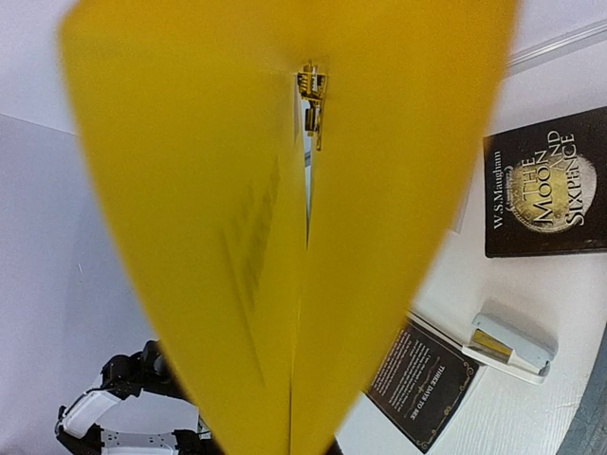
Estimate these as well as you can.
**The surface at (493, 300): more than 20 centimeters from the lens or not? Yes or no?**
yes

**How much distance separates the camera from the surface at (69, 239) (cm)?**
Around 76.2 centimeters.

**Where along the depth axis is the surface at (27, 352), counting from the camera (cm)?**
It's about 64.2 centimeters away.

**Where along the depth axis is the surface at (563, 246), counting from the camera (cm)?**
Its depth is about 25.6 centimeters.

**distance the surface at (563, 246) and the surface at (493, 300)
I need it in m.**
Close to 0.106 meters.

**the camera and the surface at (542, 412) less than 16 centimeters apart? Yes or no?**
no

